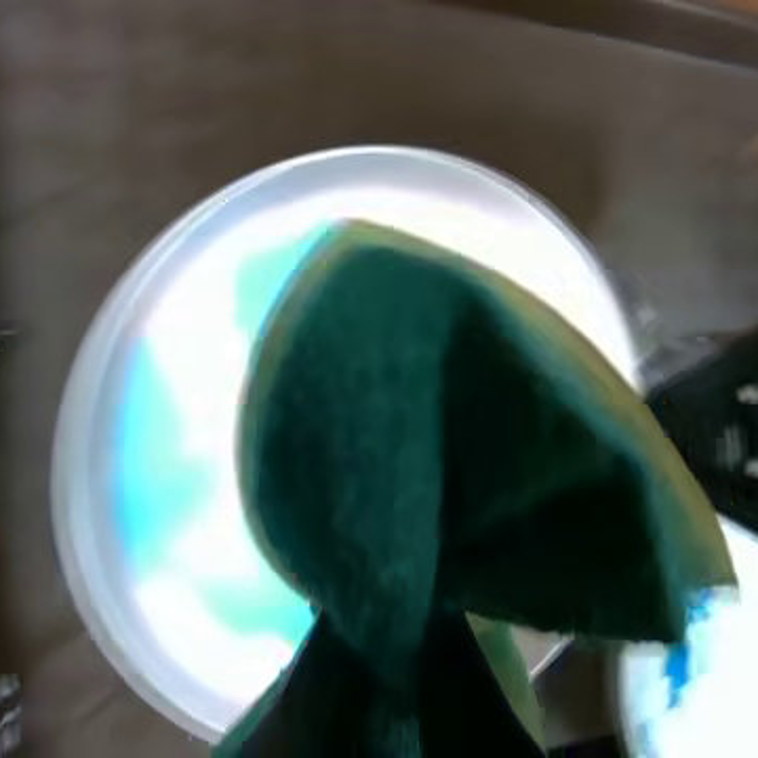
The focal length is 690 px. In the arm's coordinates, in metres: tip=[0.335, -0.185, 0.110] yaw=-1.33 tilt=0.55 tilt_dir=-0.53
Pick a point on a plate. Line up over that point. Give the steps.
Plate: at (175, 441)
Going straight down, the gripper lands at: (233, 463)
Error right in the image ≈ -0.018 m
Error up in the image ≈ 0.007 m
Image right, in the arm's axes = (cos(yaw), sin(yaw)) = (cos(-1.33), sin(-1.33)) = (0.238, -0.971)
Image up, in the arm's axes = (-sin(yaw), cos(yaw)) = (0.971, 0.238)
Move = error right · image right + error up · image up = -0.018 · (0.238, -0.971) + 0.007 · (0.971, 0.238) = (0.003, 0.019) m
Goal = tip + move = (0.335, -0.185) + (0.003, 0.019) = (0.338, -0.166) m
Length of the move = √(0.003² + 0.019²) = 0.019 m
Lined up before moving (within 0.02 m)? 0.019 < 0.02, so yes
